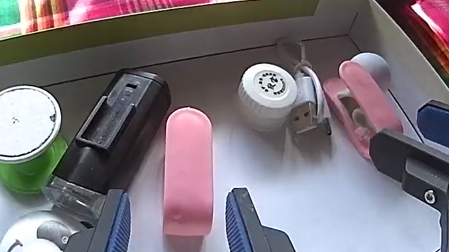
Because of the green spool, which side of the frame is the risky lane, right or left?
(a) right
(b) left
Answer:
b
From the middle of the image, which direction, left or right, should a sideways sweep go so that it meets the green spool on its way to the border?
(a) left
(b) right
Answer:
a
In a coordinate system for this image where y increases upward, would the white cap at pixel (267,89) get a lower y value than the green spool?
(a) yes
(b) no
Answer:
b
